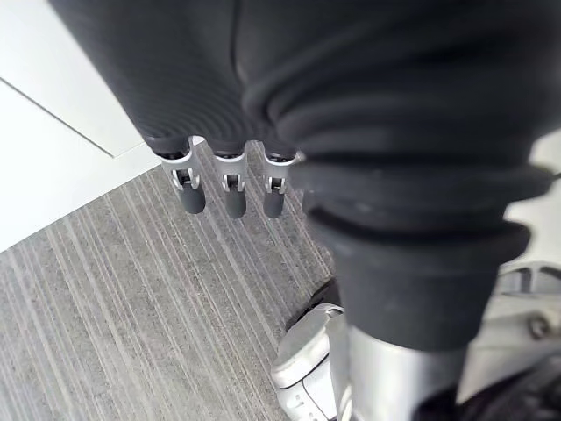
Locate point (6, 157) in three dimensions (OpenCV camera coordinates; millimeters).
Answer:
(-456, -97, 425)

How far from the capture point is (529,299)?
0.547 ft

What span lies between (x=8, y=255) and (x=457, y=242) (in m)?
0.875

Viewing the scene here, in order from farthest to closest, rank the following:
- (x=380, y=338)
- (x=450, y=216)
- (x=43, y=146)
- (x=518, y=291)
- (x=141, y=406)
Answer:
1. (x=141, y=406)
2. (x=43, y=146)
3. (x=518, y=291)
4. (x=380, y=338)
5. (x=450, y=216)

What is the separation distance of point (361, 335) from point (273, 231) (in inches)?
19.12

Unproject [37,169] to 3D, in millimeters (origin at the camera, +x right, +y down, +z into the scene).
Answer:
(-456, -86, 481)

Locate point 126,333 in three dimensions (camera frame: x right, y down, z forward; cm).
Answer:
(-35.3, 25.2, 57.9)

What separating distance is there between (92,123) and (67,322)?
1.440ft

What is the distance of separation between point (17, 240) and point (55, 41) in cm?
51.9

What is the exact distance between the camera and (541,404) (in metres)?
0.116

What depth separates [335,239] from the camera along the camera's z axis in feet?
0.256

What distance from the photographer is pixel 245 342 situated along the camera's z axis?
0.571 m

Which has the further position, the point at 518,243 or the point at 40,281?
the point at 40,281

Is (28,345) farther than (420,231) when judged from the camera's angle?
Yes

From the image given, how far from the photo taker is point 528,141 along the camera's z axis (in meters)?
0.061

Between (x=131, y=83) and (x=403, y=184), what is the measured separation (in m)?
0.077

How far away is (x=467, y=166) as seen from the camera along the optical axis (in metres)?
0.061

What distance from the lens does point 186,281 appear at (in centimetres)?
58.3

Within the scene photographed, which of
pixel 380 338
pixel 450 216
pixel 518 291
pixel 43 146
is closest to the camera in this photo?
pixel 450 216

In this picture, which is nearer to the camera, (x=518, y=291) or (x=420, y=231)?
(x=420, y=231)

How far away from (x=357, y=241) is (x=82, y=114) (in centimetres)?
54.0

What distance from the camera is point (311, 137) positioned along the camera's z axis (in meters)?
0.071

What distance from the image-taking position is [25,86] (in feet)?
1.141
